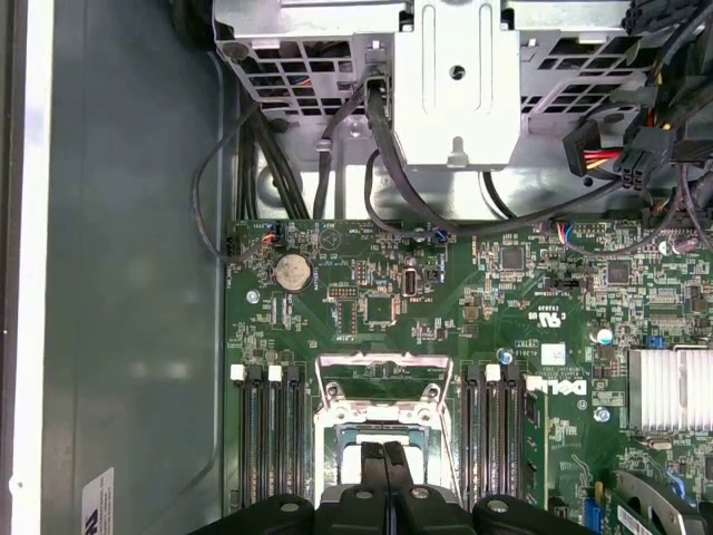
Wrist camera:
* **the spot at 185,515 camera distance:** 20.9 centimetres
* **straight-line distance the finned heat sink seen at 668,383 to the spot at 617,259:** 7.1 centimetres
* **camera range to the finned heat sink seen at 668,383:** 23.1 centimetres
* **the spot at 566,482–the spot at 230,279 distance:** 22.0 centimetres
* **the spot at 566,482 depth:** 24.1 centimetres
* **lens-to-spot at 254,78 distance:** 21.3 centimetres
